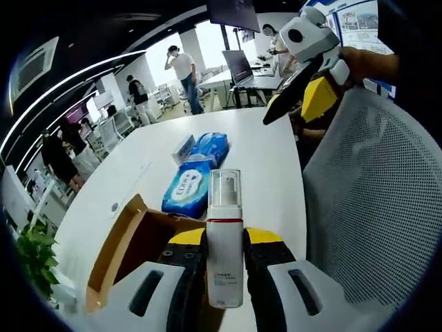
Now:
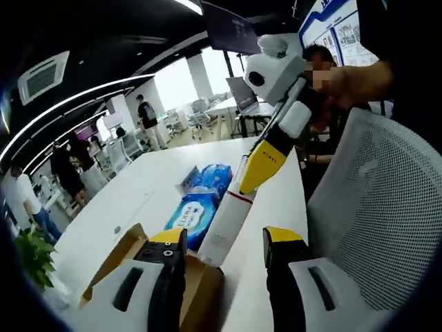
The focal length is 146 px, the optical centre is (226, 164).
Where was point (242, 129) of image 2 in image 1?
[236, 101]
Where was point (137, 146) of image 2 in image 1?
[129, 123]
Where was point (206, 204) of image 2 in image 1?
[204, 171]
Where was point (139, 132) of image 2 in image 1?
[130, 109]
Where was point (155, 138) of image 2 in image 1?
[145, 115]
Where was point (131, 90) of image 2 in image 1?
[121, 68]
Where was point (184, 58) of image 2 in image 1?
[176, 33]
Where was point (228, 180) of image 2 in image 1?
[225, 147]
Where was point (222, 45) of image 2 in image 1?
[220, 19]
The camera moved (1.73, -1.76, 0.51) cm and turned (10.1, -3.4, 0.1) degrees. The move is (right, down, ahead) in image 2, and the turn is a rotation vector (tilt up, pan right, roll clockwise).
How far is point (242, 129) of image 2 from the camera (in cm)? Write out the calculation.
In image 1: (236, 101)
Lens distortion: too large to triangulate
Depth ≈ 106.2 cm
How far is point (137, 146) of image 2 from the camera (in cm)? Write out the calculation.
In image 1: (129, 123)
Lens distortion: too large to triangulate
Depth ≈ 289.0 cm
